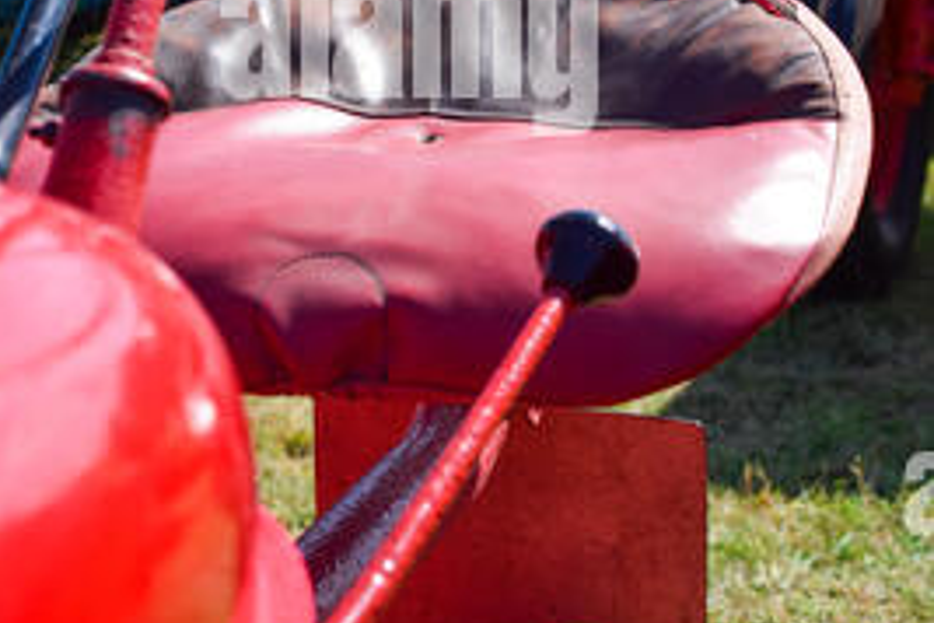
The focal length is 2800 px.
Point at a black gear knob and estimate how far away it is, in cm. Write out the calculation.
Pixel: (585, 257)
Edge pixels: (536, 239), (634, 278)
Span in pixels = √((634 - 536)² + (278 - 239)²) = 105 px
Actual span ≈ 4.8 cm
Depth = focal length · actual span / span in pixels = 2800 · 4.8 / 105 = 128.0 cm
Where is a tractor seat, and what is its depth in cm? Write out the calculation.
Pixel: (487, 159)
Edge pixels: (26, 173), (865, 138)
Span in pixels = √((865 - 26)² + (173 - 138)²) = 840 px
Actual span ≈ 42.8 cm
Depth = focal length · actual span / span in pixels = 2800 · 42.8 / 840 = 142.7 cm
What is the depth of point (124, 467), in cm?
109.8
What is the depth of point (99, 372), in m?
1.107
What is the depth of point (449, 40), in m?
1.511
